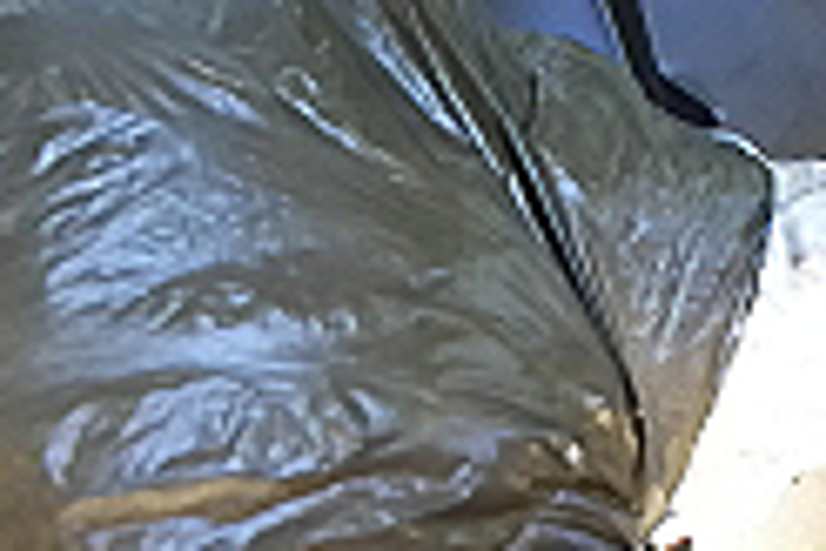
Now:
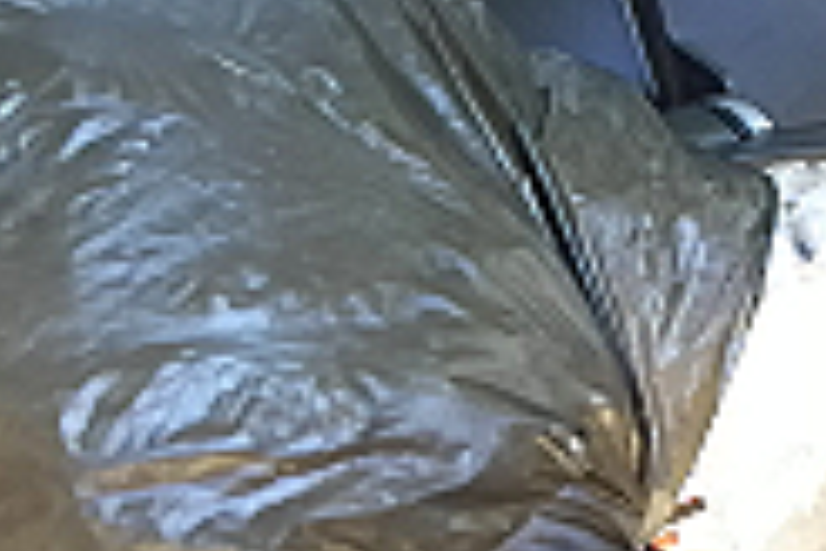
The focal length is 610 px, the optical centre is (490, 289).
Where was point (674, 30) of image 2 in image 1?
out of view
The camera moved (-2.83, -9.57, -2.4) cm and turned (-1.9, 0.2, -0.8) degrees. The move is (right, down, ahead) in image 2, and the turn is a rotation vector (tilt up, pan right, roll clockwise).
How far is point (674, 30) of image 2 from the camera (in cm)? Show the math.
Match in image 1: out of view, so can't triangulate
Estimated depth ≈ 49.9 cm
